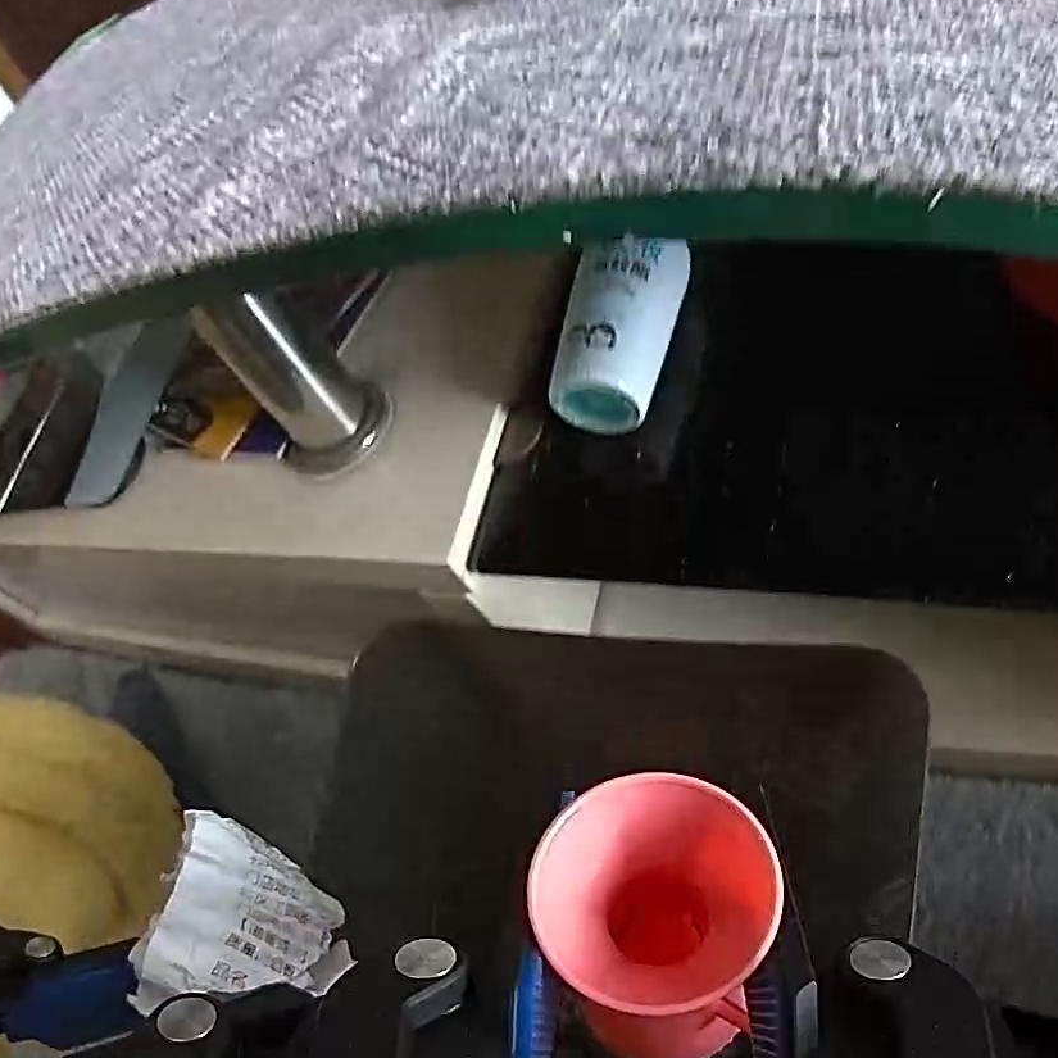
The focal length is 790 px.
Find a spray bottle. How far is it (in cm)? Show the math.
Location: (621, 326)
Endpoints: (564, 317), (670, 345)
Span in the image = √((670 − 564)² + (345 − 317)²) = 110 px
Physical span ≈ 4.1 cm
Depth = focal length × physical span / span in the image = 790 × 4.1 / 110 = 29.4 cm
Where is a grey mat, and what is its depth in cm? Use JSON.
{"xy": [773, 33], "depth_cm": 11.7}
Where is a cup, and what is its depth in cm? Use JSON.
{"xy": [655, 891], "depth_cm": 9.9}
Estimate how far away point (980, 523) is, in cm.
25.4
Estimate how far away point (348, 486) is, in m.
0.307
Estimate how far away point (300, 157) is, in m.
0.133
